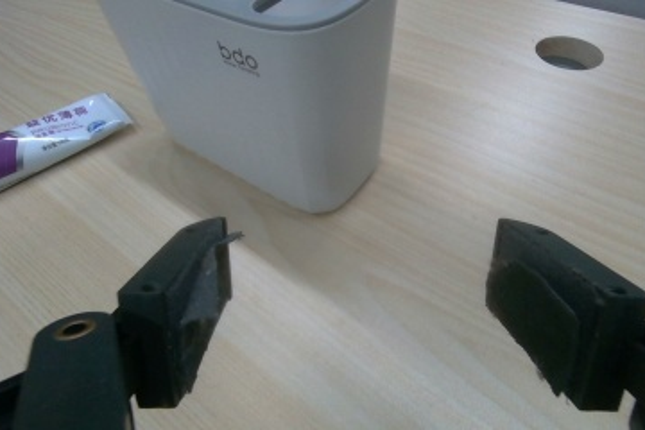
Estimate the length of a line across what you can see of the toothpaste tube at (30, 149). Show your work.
Actual size ≈ 3.0 cm
Edge pixels: (20, 126), (39, 169)
Size in pixels = sqrt((39 - 20)^2 + (169 - 126)^2) = 47 px
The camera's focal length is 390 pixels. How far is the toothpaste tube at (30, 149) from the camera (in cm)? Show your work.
Depth = focal length * actual size / size in pixels = 390 * 3.0 / 47 = 24.9 cm
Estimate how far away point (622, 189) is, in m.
0.23
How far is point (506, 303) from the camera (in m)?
0.09
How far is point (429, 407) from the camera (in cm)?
16.5
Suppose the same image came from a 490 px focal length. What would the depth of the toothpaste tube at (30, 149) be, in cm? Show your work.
Depth = focal length * actual size / size in pixels = 490 * 3.0 / 47 = 31.3 cm
